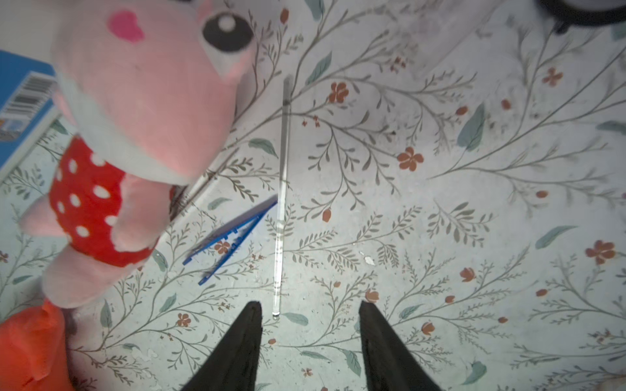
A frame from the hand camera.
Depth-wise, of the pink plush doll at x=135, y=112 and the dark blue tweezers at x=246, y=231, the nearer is the pink plush doll.
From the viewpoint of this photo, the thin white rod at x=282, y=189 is 19.0 cm away.
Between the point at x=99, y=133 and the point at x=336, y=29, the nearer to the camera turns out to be the point at x=99, y=133.
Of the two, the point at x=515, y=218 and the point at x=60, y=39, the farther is the point at x=515, y=218.
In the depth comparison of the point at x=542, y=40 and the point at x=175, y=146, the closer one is the point at x=175, y=146.
